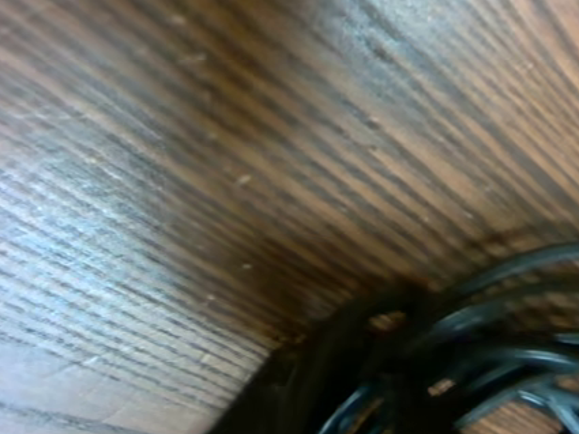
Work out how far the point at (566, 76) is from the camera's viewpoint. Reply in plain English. Depth: 77 millimeters.
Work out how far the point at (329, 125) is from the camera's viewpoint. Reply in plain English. Depth: 78 millimeters.
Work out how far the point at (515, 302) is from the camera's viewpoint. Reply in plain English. Depth: 94 millimeters.
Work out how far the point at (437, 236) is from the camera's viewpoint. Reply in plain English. Depth: 89 millimeters.
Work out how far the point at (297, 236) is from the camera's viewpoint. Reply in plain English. Depth: 87 millimeters.
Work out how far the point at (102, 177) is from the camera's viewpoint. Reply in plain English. Depth: 80 millimeters.
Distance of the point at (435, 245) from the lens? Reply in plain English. Maybe 90 millimeters.
